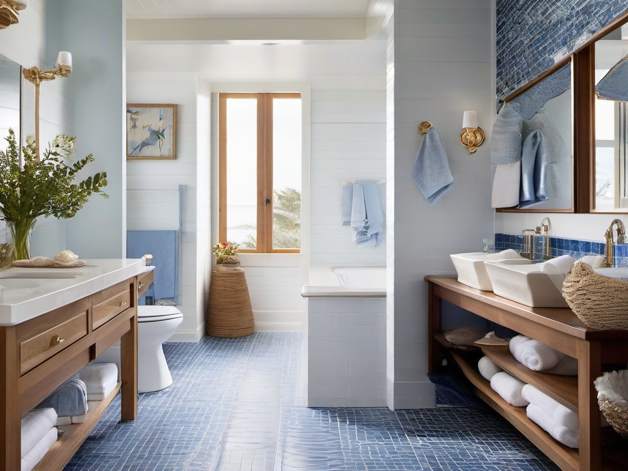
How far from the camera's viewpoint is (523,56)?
2.61 metres

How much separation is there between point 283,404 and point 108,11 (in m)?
2.53

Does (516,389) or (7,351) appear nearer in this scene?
(7,351)

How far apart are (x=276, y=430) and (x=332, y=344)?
22.9 inches

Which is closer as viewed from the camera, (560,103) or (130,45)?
(560,103)

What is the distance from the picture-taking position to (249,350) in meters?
4.23

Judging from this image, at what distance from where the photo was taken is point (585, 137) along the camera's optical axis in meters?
2.11

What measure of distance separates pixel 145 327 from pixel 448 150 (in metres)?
2.08

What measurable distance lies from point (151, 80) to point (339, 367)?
3009mm

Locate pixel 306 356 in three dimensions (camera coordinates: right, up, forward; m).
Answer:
(-0.04, -0.71, 3.00)

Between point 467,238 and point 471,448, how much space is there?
3.76 feet

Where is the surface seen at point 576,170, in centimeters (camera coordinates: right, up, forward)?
(111, 28, 215)

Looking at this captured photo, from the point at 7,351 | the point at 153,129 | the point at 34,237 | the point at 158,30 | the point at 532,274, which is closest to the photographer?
the point at 7,351

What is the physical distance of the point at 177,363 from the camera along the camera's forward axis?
150 inches

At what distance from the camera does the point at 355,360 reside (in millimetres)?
3016

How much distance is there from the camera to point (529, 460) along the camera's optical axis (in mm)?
2266

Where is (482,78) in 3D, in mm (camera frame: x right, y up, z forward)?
(973, 909, 2941)

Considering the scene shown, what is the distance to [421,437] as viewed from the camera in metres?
2.54

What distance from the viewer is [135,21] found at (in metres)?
3.44

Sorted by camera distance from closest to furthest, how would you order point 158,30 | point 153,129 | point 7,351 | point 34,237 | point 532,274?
point 7,351 → point 532,274 → point 34,237 → point 158,30 → point 153,129

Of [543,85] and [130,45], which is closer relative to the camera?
[543,85]

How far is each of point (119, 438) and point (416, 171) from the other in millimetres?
2087

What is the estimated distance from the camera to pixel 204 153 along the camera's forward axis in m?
4.73
